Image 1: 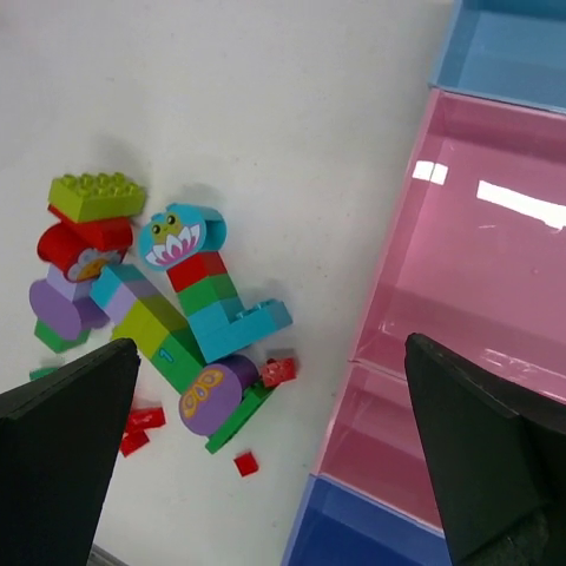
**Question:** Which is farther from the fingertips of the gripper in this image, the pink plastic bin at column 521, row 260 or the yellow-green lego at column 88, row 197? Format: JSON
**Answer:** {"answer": "yellow-green lego"}

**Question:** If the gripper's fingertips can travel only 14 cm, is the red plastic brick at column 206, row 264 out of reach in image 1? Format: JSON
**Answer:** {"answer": true}

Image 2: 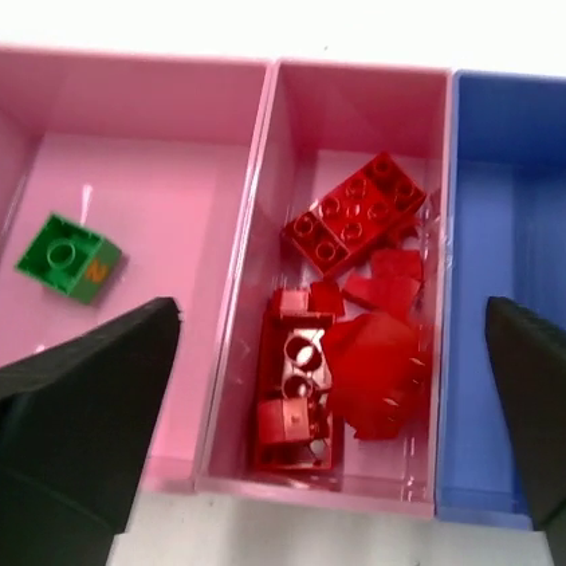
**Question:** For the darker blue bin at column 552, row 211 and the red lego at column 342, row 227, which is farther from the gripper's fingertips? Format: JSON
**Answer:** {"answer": "darker blue bin"}

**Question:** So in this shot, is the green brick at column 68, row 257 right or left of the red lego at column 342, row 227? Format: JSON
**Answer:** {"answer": "left"}

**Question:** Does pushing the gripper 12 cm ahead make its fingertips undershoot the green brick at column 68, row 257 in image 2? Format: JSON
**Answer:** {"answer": false}

